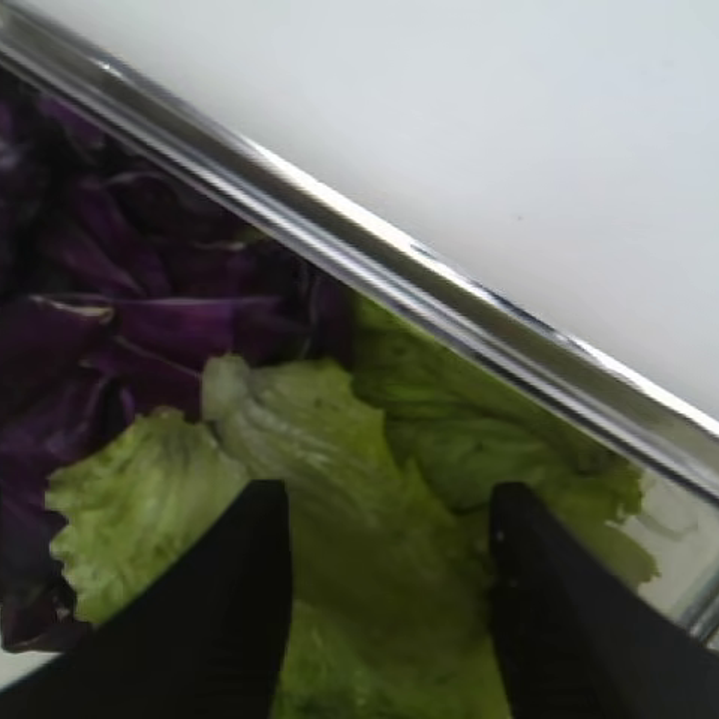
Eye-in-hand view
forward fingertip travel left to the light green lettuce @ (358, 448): 9mm
